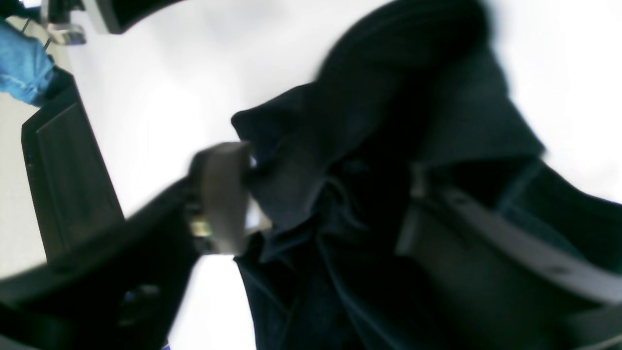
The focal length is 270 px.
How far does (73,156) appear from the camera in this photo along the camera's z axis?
0.648 metres

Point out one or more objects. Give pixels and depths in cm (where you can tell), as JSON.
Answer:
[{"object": "dark panel", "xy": [68, 180], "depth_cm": 64.0}, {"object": "shirt", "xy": [350, 145]}]

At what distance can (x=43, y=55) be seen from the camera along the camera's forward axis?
689 mm

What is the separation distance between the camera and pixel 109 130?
268 mm

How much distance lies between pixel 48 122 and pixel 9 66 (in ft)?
0.514

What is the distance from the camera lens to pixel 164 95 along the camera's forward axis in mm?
260

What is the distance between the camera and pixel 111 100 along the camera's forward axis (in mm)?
271

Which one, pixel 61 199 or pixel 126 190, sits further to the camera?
pixel 61 199

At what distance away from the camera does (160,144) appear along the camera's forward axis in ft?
0.834

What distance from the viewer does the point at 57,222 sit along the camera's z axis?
630 millimetres

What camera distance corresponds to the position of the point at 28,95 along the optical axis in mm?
708

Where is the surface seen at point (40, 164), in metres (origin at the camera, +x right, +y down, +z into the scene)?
(-0.685, -0.029, 0.663)

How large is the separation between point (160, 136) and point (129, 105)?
0.170 ft

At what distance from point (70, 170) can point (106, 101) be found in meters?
0.533

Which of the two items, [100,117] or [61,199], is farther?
[61,199]

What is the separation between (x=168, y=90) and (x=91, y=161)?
0.545 metres

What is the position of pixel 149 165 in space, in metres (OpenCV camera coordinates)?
(-0.155, -0.010, 0.254)
